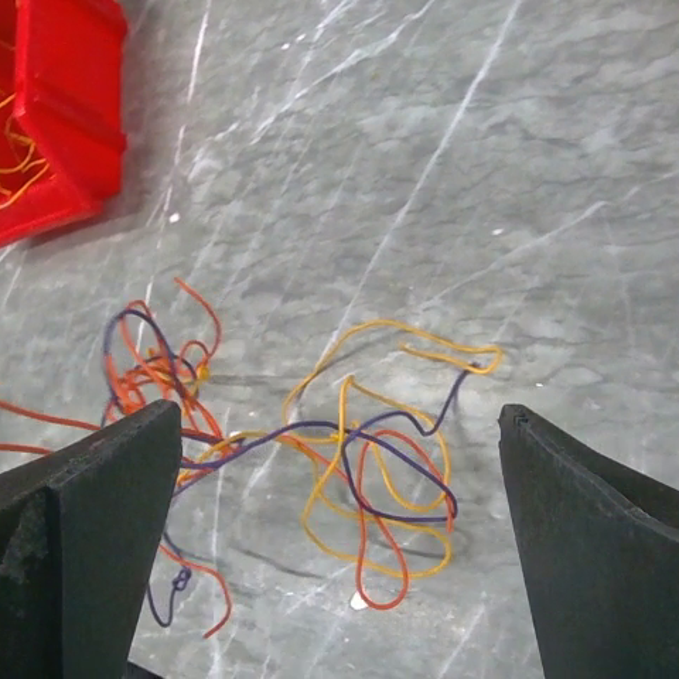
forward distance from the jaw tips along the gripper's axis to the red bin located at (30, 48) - 263 millimeters.
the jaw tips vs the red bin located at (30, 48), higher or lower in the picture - Lower.
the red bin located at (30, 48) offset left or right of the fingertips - Left: 182 millimeters.
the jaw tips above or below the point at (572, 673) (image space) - Above.
